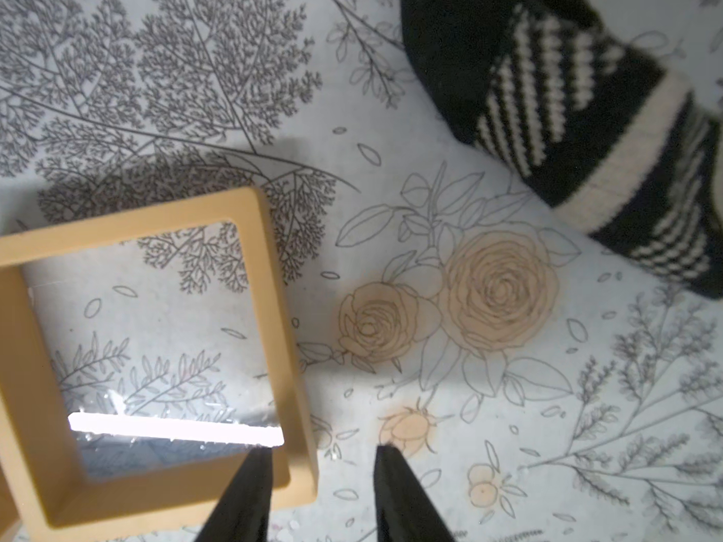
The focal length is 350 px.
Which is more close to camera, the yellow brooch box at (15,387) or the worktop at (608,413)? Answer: the yellow brooch box
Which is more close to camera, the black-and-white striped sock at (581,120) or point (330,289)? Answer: the black-and-white striped sock at (581,120)
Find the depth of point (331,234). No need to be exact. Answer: 11 cm
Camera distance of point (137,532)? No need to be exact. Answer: 10 cm
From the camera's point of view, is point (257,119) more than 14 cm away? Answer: no
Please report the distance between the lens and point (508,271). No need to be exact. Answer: 12 cm
